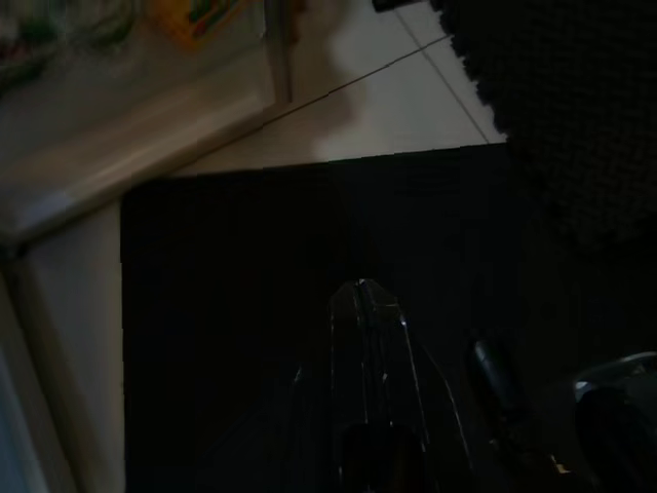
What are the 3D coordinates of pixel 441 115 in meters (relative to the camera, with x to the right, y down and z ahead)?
(0.199, -0.233, 0.722)

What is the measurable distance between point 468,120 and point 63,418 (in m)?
0.804

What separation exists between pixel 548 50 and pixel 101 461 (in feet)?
2.995

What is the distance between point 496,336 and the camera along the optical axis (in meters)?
0.627

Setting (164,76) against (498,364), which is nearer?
(164,76)

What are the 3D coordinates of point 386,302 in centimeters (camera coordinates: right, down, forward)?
(1.2, 1.2, 8.6)

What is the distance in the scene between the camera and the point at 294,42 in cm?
75.5

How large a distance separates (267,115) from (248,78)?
0.094m

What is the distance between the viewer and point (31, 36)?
36.4 centimetres

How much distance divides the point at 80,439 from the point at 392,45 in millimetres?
829

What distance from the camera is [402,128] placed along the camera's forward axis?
718 millimetres

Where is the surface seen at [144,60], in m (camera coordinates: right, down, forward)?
(-0.168, -0.170, 0.370)

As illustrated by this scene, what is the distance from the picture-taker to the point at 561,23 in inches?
23.96

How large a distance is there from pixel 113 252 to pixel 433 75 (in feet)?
2.083

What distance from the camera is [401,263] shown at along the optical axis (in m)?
0.656

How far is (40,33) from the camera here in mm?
369

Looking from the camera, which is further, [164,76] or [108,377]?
[108,377]

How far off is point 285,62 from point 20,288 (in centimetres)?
54.8

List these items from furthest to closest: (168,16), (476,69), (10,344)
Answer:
1. (476,69)
2. (10,344)
3. (168,16)

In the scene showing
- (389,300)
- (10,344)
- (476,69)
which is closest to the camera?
(389,300)

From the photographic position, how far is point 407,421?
65 millimetres

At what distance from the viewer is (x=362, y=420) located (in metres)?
0.065

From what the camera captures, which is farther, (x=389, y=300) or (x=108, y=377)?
(x=108, y=377)
